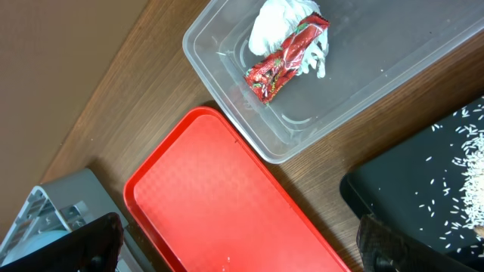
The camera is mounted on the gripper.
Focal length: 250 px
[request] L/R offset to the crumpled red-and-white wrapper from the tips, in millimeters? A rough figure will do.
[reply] 51 mm to the right
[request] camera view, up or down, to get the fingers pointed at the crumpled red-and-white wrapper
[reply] up
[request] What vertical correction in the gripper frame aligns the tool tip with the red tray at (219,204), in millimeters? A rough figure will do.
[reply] 215 mm down
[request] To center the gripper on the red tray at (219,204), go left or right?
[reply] left
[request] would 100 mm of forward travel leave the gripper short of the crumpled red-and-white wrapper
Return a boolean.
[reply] true
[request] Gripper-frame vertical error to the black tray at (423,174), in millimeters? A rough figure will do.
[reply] 96 mm down
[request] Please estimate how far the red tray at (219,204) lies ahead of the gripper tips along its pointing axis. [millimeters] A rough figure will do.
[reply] 265 mm
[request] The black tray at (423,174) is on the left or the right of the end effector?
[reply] right
